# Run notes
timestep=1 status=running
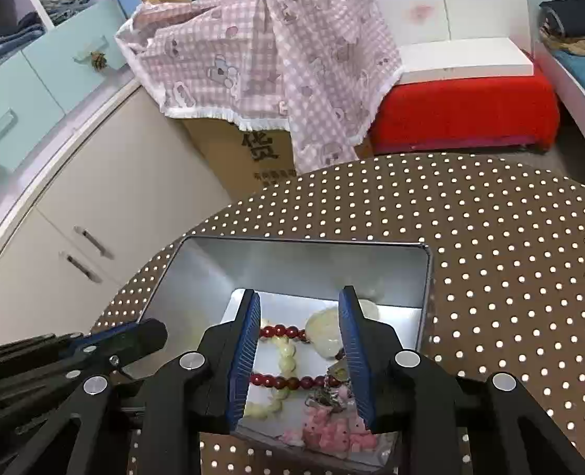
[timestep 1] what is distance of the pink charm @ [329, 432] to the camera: It's about 146 mm away.
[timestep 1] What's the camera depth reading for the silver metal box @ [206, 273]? About 206 mm from the camera.
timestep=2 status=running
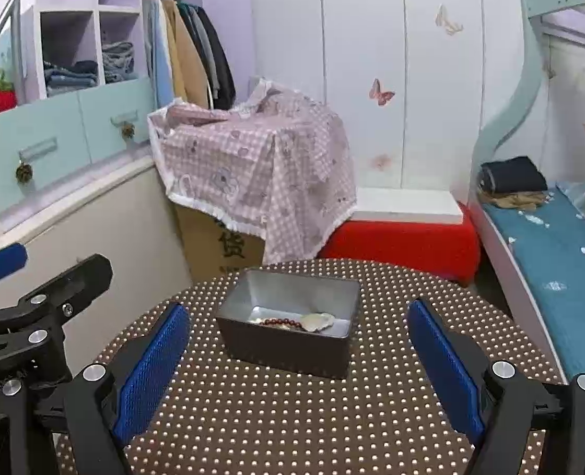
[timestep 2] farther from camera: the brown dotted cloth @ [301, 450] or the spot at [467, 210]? It would be the spot at [467, 210].
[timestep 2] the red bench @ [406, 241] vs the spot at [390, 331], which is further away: The more distant is the red bench @ [406, 241].
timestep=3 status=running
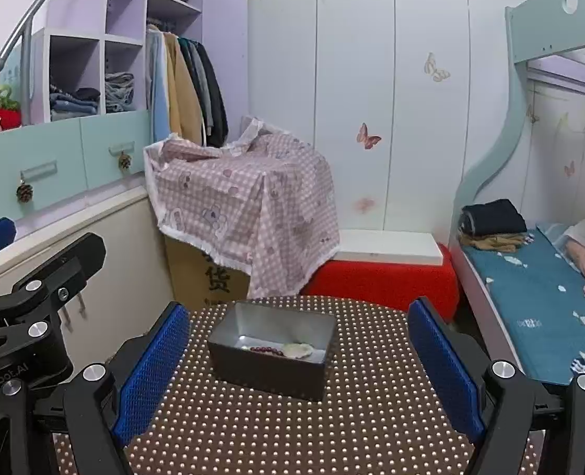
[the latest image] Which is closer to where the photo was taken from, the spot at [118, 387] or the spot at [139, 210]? The spot at [118, 387] is closer to the camera.
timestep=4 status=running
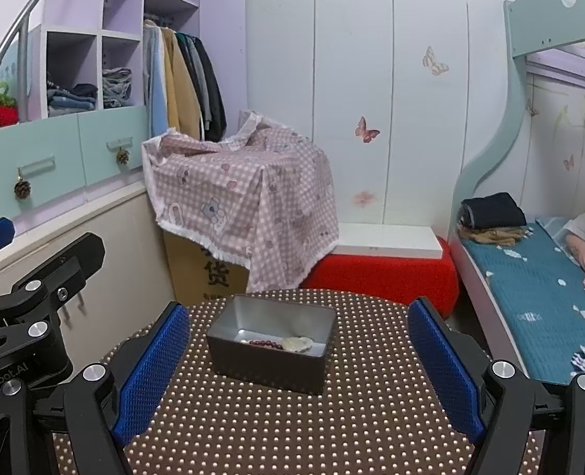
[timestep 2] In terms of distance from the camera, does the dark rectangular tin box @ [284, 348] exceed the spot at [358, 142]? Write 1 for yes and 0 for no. 0
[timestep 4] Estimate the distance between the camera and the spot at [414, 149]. 1540 mm or so.
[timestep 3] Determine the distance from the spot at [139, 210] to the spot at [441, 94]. ~1477 mm
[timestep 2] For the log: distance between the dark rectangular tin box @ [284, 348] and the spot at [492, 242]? approx 1224 mm
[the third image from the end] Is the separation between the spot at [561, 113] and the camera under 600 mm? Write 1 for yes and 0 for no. 0
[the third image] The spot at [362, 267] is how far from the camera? About 1447 mm from the camera.
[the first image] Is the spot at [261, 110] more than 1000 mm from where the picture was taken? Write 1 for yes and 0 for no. 0
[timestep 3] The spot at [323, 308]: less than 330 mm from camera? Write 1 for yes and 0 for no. 0
